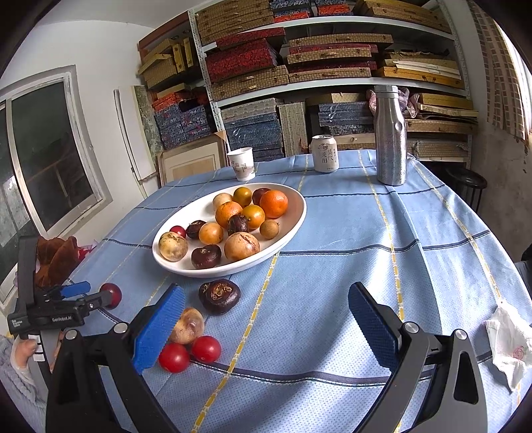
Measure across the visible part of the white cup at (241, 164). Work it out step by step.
True size ≈ 5.8 cm
Opposite edges: (232, 167), (253, 161)
Apparent size = sqrt((253 - 232)^2 + (167 - 161)^2) = 22 px
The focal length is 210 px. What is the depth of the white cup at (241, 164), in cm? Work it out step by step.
Distance from the camera = focal length * true size / apparent size = 210 * 5.8 / 22 = 55.4 cm
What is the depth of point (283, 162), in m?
0.603
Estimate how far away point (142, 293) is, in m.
0.255
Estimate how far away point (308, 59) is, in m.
0.920
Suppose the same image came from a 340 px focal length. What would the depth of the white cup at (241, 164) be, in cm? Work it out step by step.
Distance from the camera = focal length * true size / apparent size = 340 * 5.8 / 22 = 89.6 cm
